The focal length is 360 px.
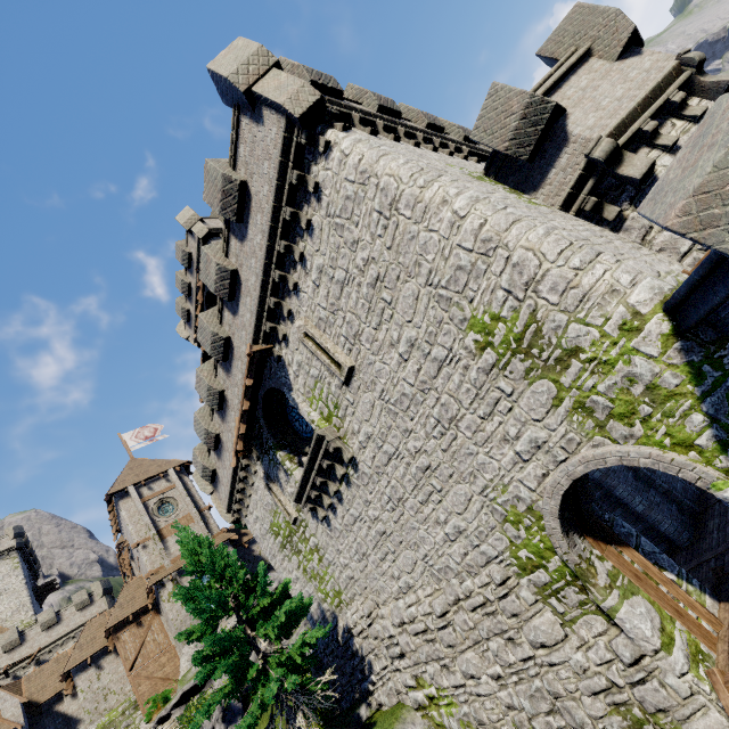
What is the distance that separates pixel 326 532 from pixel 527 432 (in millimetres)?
9780

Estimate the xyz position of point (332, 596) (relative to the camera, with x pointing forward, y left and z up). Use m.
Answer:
(15.20, 1.35, -9.67)

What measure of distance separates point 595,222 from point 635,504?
9255mm

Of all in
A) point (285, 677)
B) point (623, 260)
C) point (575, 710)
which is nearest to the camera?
point (623, 260)

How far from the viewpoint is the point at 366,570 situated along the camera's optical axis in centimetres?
1291

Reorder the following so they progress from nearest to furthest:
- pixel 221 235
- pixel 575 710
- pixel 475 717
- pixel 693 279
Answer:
pixel 693 279, pixel 575 710, pixel 475 717, pixel 221 235

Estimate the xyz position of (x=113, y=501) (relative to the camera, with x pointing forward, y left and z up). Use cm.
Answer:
(3275, 2257, -1233)

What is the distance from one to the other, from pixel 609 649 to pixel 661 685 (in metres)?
0.82

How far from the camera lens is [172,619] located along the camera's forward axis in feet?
87.4

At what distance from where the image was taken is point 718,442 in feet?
17.8

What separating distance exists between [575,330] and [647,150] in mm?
6241

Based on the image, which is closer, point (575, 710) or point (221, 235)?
point (575, 710)

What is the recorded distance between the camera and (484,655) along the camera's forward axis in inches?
365

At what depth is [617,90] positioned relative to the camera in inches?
364

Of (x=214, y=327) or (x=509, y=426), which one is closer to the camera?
(x=509, y=426)

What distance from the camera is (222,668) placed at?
10.8 meters

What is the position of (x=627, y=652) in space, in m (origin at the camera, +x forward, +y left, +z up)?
(6.84, -4.93, -5.40)

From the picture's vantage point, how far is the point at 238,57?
32.7 feet

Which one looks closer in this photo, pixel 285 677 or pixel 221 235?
pixel 285 677

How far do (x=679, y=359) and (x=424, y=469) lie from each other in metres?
6.01

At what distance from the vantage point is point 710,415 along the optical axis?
540 cm

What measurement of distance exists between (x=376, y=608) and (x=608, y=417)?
1071 cm

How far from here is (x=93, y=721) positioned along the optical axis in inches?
1014
